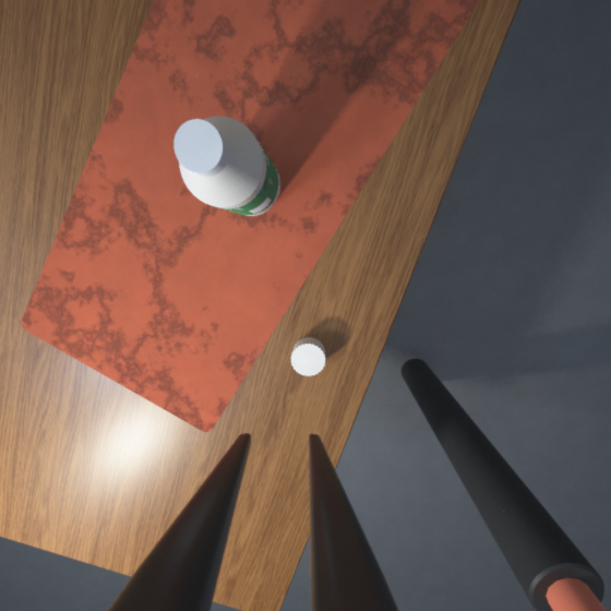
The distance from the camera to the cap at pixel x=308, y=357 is 0.34 m.
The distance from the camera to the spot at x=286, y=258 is 0.34 m.
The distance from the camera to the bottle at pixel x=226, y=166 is 0.21 m.
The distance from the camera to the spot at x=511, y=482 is 0.51 m.
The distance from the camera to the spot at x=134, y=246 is 0.35 m.
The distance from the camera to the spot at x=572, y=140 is 0.88 m.
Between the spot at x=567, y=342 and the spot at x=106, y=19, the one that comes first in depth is the spot at x=106, y=19.
